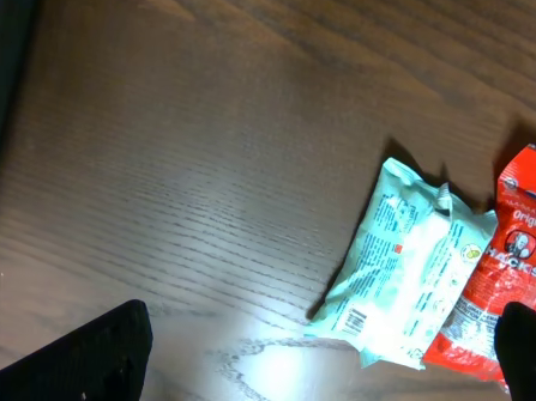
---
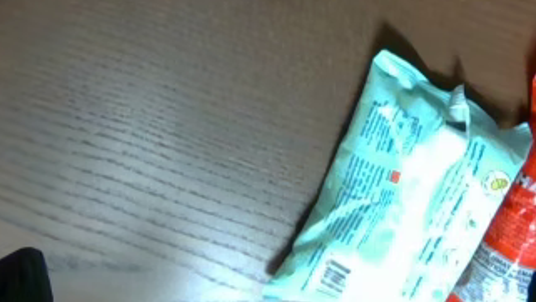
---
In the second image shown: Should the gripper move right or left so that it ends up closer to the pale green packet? Right
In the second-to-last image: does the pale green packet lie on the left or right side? Right
